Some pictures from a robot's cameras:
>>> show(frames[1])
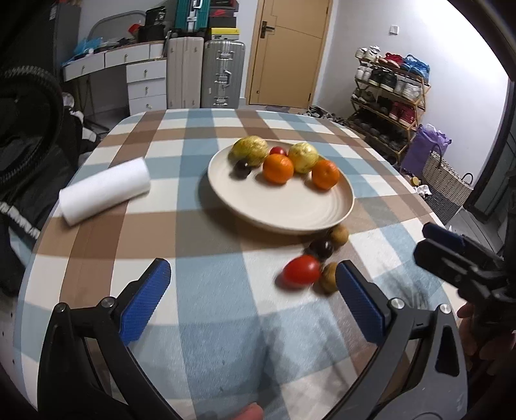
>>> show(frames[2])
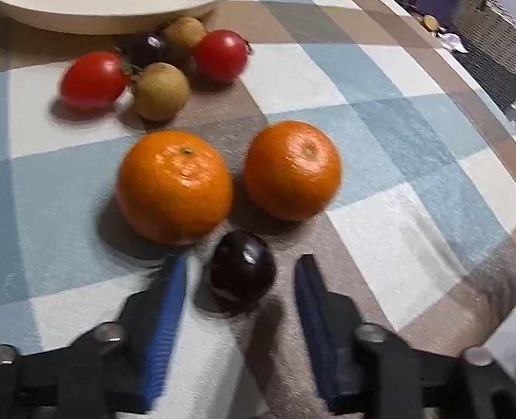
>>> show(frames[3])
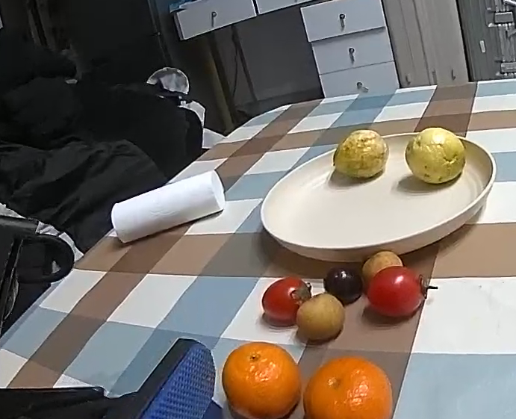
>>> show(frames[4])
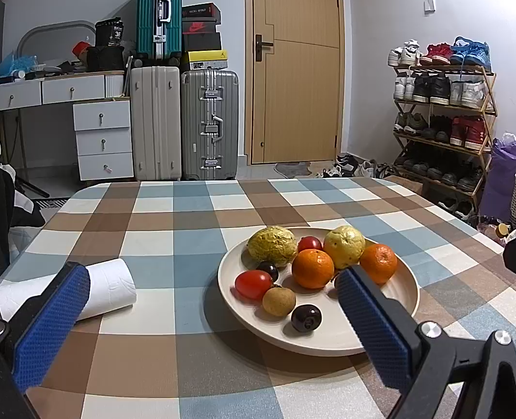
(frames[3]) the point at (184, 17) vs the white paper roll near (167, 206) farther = point at (184, 17)
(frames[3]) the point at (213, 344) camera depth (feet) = 1
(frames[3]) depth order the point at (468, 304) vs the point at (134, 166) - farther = point at (134, 166)
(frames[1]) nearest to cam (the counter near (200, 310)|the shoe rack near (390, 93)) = counter
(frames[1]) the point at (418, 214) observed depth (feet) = 1
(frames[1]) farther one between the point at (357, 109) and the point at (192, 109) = point at (357, 109)
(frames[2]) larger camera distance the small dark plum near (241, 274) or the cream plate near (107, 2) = cream plate
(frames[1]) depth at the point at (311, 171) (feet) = 1
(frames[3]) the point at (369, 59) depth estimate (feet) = 7
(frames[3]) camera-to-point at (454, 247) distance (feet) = 1
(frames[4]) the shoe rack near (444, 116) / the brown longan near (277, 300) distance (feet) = 7
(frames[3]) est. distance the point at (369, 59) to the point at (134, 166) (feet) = 5
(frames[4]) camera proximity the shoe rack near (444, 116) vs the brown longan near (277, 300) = brown longan
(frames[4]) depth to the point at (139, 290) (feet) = 1
